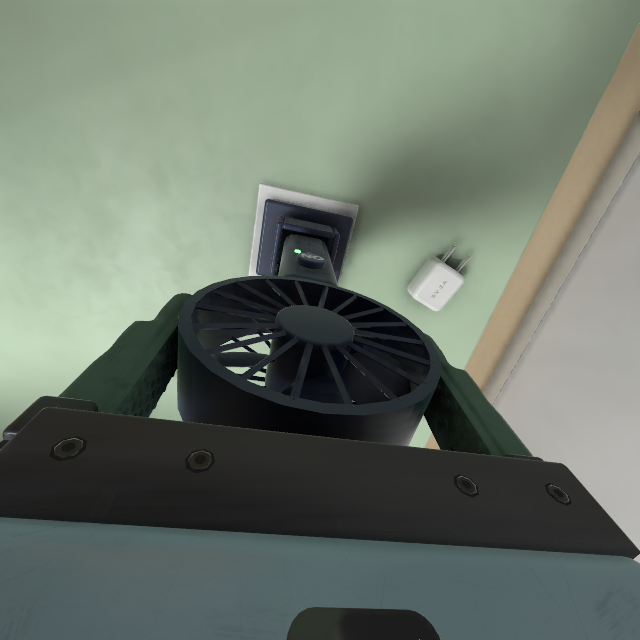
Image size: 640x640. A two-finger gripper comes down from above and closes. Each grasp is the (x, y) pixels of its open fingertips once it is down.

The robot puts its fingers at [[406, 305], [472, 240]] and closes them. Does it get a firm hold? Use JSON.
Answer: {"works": true}

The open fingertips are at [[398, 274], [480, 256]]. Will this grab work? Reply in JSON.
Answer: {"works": true}

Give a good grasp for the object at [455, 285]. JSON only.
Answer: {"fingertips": [[396, 285], [473, 266]]}

